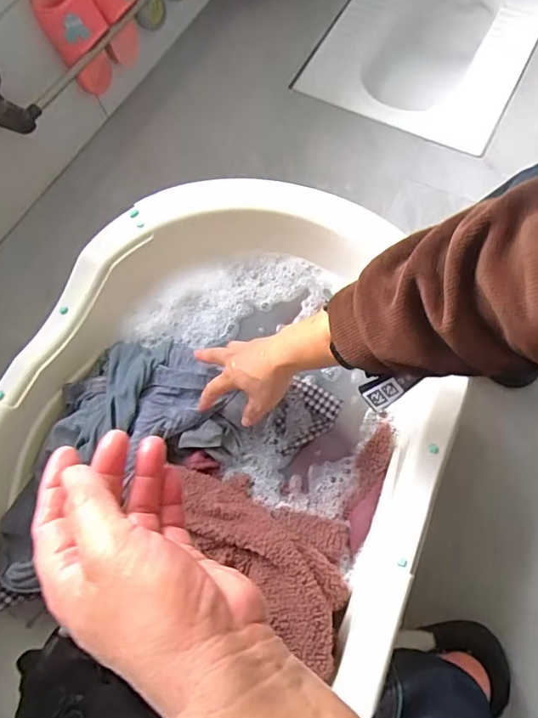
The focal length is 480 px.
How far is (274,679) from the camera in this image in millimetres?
214

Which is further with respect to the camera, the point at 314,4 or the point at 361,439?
the point at 314,4

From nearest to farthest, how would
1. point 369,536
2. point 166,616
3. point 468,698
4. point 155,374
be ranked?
point 166,616
point 468,698
point 369,536
point 155,374

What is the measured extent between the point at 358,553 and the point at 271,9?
1.327m

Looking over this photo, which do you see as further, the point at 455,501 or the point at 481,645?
the point at 455,501

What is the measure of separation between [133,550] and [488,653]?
1.890 ft

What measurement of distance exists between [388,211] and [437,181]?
11.6 cm

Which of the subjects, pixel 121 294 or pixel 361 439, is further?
pixel 121 294

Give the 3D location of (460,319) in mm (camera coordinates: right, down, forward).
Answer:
(126, -26, 306)

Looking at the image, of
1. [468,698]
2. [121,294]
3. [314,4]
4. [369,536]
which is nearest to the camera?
[468,698]

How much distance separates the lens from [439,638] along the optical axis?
0.621 meters

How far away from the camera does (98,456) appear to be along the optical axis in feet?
0.972

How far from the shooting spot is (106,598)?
0.217 meters

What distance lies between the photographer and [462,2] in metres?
1.137

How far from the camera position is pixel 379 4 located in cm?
116.4

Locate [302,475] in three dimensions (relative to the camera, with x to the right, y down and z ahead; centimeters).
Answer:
(4.6, 14.6, 62.5)

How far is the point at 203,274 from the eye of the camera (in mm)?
719

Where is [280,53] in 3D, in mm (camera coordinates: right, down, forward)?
(34, -878, 1329)

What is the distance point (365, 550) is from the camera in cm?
57.3

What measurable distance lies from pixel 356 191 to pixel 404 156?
127 mm

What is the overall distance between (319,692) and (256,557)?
32.7 centimetres

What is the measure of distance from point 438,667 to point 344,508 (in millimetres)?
184

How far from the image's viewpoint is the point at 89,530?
23.0cm
